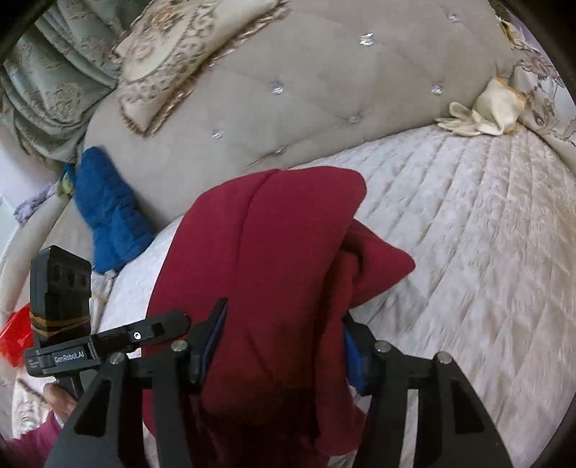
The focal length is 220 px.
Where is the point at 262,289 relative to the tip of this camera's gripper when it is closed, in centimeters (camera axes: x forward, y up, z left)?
(-2.0, 1.4, 0.9)

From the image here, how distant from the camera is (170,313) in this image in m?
0.129

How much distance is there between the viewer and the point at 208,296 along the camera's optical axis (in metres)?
0.133

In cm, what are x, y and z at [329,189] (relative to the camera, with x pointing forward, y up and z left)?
(12.2, 3.2, -3.0)

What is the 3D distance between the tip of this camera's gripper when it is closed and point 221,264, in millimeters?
46

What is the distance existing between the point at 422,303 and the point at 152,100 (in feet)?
1.795

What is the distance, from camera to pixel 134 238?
0.597 metres

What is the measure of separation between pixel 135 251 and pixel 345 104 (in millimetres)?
715

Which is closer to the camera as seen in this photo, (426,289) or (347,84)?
(426,289)

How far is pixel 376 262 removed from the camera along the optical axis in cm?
11.3

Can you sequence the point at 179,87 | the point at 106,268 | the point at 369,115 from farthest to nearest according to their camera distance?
1. the point at 106,268
2. the point at 179,87
3. the point at 369,115

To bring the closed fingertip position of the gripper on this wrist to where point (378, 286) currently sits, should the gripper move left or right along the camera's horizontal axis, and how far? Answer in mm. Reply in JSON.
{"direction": "right", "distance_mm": 55}

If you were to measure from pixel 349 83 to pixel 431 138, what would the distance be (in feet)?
0.458

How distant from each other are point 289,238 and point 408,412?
13.9cm

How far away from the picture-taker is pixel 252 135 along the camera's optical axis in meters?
0.353

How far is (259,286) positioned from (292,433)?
8.1cm

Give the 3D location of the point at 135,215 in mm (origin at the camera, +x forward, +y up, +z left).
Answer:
(601, 98, 467)

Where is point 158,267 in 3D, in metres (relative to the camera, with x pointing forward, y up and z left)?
(0.470, -0.053, 0.289)

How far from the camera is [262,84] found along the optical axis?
27.8 cm

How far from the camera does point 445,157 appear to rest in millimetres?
191

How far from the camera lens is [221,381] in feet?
0.284

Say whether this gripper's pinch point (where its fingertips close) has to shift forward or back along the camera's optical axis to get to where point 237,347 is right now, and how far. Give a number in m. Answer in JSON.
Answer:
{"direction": "back", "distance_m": 0.035}

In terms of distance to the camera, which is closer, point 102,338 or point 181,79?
point 102,338

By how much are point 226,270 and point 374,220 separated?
0.154m

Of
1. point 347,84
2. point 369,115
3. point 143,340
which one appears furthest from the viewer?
point 369,115

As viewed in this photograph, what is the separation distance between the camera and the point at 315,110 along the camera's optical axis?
289mm

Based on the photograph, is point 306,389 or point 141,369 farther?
point 306,389
